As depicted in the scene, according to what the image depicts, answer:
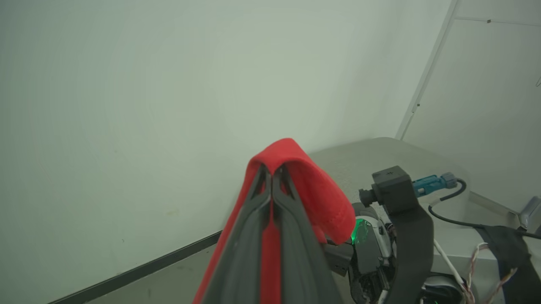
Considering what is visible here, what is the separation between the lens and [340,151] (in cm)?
97.8

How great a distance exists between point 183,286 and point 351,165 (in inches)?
28.29

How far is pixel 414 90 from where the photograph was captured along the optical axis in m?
1.67

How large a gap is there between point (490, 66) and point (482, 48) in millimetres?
152

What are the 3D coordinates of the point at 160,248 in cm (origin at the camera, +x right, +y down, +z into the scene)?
(-34.7, 27.8, 63.9)

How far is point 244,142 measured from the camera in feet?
2.20

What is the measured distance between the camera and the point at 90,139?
0.40 m

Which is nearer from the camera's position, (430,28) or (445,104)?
(430,28)

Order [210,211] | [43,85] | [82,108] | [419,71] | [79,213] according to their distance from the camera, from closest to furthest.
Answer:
[43,85] → [82,108] → [79,213] → [210,211] → [419,71]

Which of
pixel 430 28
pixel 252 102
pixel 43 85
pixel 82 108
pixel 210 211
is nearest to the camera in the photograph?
pixel 43 85

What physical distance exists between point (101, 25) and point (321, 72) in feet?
2.13

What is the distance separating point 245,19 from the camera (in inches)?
19.34

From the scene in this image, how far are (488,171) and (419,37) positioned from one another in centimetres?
111.0

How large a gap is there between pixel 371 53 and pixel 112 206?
3.756 ft

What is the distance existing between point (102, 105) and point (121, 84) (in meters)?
0.06

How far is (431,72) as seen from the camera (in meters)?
1.59

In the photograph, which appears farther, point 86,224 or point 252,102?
point 252,102

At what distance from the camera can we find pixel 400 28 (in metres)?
1.02

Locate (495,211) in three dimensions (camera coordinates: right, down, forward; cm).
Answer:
(166.7, 37.3, 142.3)

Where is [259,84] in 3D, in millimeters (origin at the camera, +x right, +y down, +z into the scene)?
(-32, -228, 605)

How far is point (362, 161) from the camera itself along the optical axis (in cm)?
85.7

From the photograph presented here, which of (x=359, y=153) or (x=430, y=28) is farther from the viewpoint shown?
(x=430, y=28)

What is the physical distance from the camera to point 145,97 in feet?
1.41
